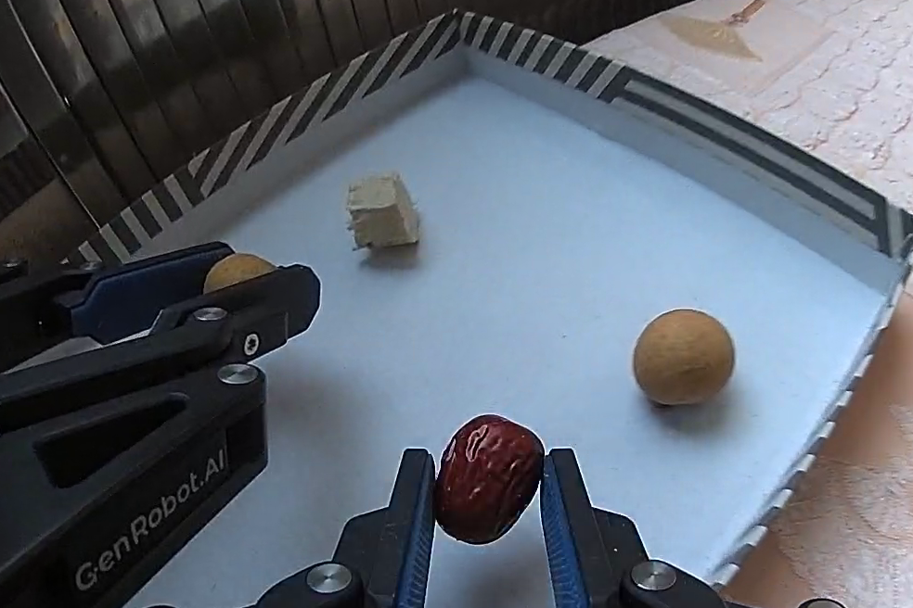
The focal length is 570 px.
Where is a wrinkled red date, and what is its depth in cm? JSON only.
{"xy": [489, 479], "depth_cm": 11.2}
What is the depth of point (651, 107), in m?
0.20
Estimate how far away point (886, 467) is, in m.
0.13
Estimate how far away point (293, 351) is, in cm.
18.3
